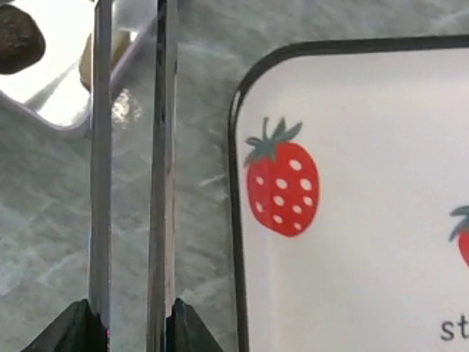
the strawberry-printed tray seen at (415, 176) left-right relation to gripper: right
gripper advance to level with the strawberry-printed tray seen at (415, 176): 0.151m
